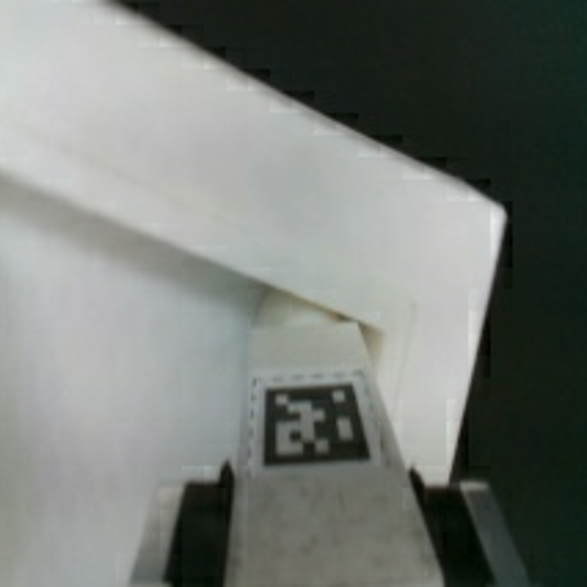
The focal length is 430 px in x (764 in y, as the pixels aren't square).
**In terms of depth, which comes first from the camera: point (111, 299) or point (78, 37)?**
Point (78, 37).

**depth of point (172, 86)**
Approx. 0.110 meters.

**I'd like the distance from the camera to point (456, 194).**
Approx. 0.120 meters.

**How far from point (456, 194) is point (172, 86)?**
Approx. 0.077 meters.

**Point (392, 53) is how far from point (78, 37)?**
Approx. 0.091 meters.

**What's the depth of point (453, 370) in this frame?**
Approx. 0.128 meters.

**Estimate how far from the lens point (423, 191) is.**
Approx. 0.119 meters.

